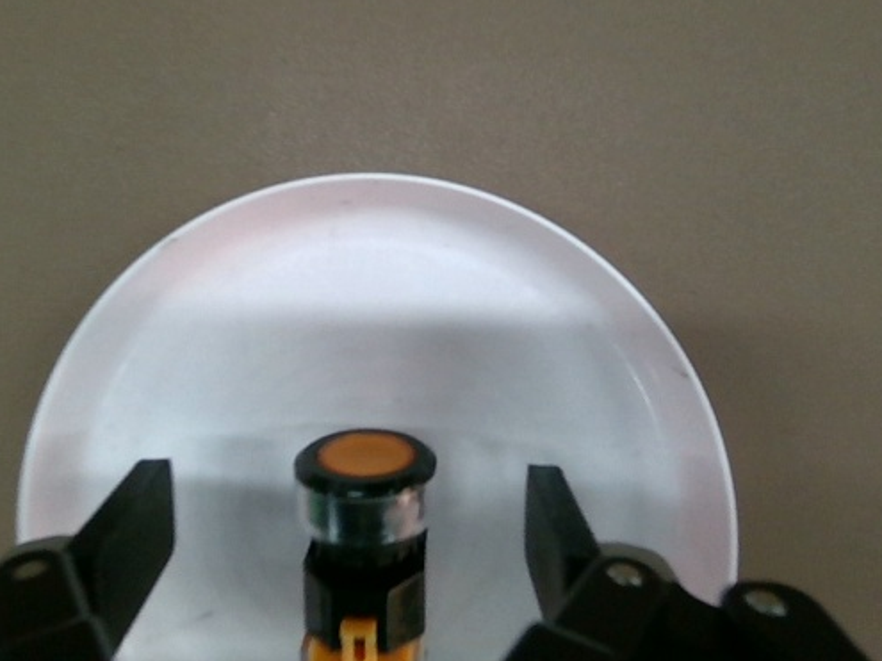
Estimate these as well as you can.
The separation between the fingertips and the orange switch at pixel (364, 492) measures 0.006 m.
